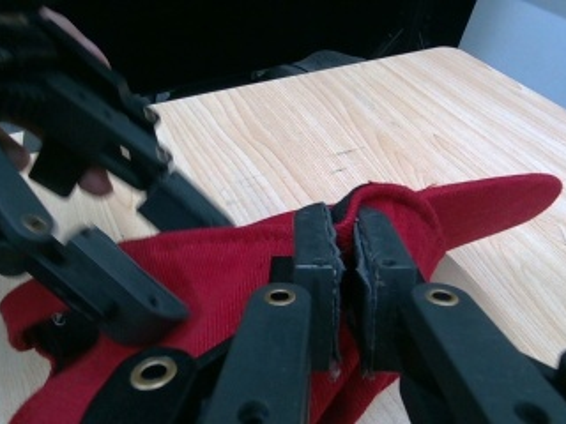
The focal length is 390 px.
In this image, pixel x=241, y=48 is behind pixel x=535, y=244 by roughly 95.3 cm.
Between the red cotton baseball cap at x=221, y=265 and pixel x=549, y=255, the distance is 26.9 cm.
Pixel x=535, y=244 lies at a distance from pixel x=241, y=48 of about 114.6 cm.
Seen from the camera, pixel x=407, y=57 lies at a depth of 49.8 cm.
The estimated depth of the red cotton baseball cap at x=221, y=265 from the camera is 11.4 cm.
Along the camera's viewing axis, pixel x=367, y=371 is 8.2 cm out.
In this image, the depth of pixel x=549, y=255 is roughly 27.4 cm.
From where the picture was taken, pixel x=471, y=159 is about 35.0 cm away.
